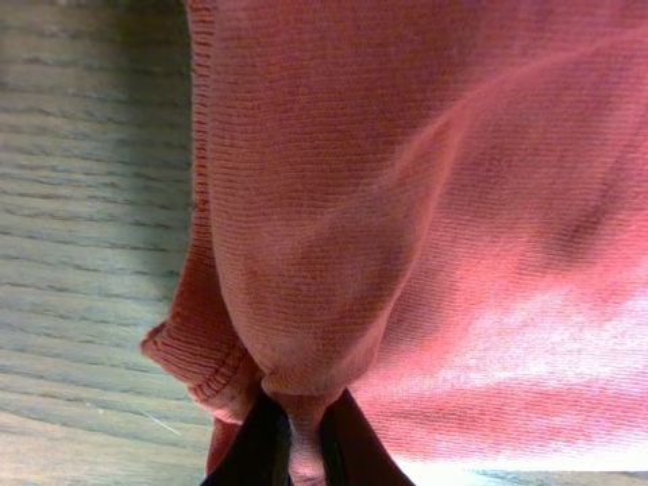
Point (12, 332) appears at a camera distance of 0.095 m.
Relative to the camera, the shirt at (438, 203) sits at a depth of 0.077 m.
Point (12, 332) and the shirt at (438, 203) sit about 0.095 m from each other.
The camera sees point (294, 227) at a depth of 0.076 m.
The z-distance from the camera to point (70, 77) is 0.070 m.
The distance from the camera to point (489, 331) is 0.088 m.
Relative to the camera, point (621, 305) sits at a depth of 0.084 m.
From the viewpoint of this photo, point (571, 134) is 0.071 m away.
